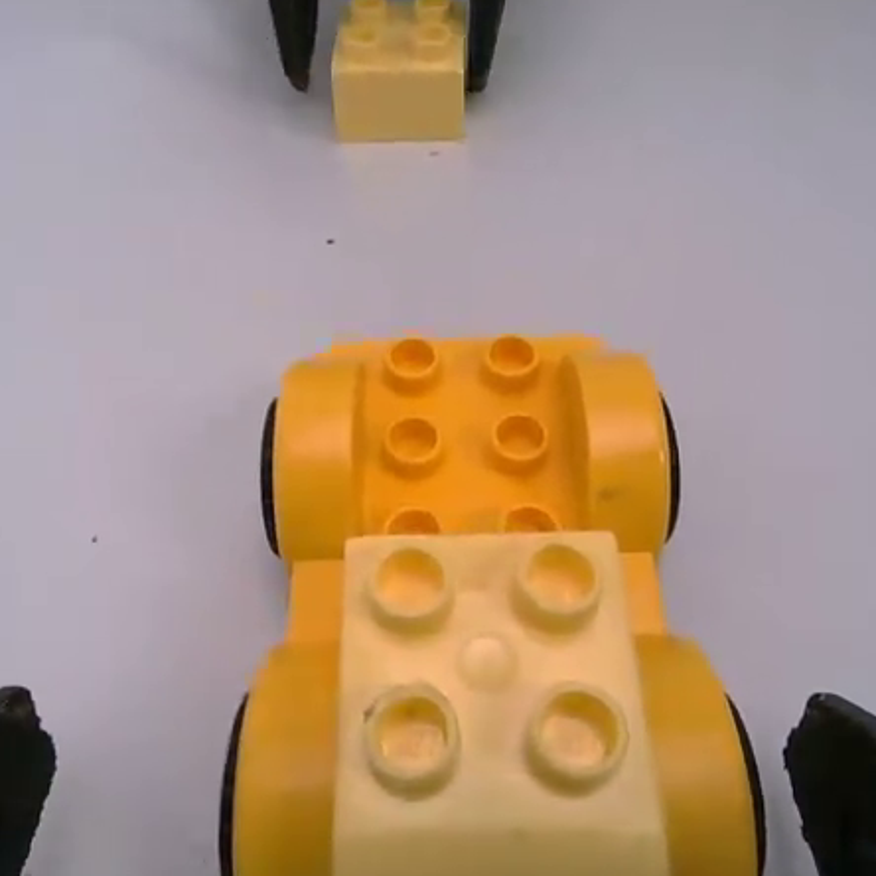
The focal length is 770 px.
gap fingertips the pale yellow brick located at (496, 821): 0.023m
